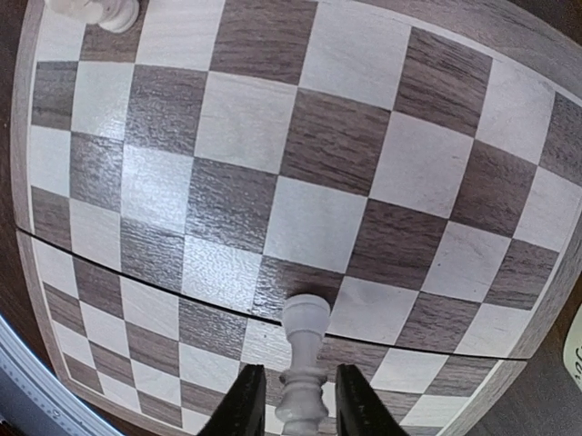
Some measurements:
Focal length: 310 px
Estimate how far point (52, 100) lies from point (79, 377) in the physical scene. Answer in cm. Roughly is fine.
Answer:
18 cm
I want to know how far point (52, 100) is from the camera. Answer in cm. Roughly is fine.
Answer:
10 cm
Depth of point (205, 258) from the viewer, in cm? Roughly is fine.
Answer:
11 cm
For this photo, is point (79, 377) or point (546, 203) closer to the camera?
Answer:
point (546, 203)
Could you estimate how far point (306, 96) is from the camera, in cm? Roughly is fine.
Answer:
9 cm
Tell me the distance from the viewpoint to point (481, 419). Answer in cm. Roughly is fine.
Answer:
17 cm
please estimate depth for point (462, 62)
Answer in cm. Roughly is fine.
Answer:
8 cm
